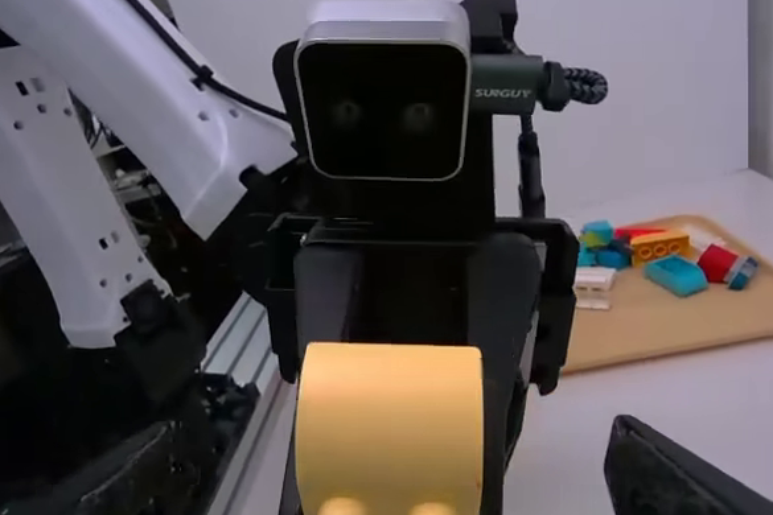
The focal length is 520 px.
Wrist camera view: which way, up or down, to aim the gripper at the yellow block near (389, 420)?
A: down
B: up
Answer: B: up
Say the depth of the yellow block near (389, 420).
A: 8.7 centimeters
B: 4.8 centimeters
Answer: A: 8.7 centimeters
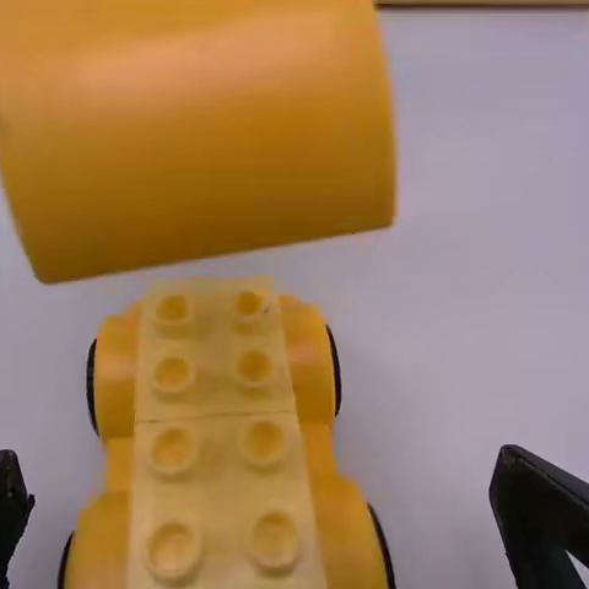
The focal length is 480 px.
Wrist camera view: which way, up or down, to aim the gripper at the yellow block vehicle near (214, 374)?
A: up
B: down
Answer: A: up
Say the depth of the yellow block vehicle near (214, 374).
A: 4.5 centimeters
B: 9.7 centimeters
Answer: B: 9.7 centimeters
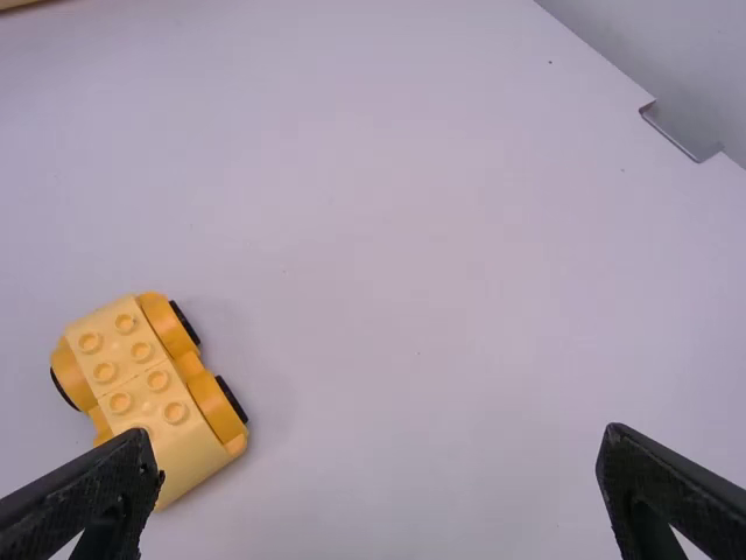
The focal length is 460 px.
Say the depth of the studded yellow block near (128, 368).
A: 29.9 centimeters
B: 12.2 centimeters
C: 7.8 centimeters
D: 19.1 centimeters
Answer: D: 19.1 centimeters
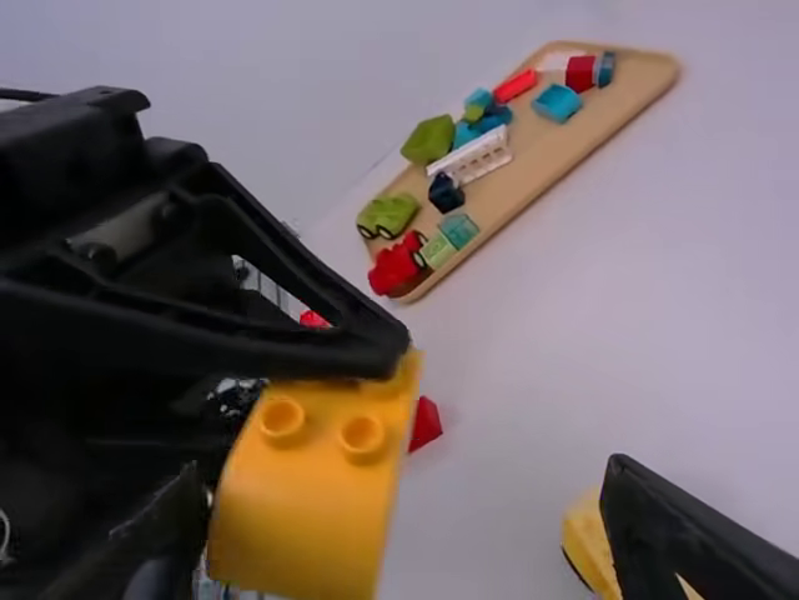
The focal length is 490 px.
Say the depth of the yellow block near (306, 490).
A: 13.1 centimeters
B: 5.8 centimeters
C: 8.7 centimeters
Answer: C: 8.7 centimeters
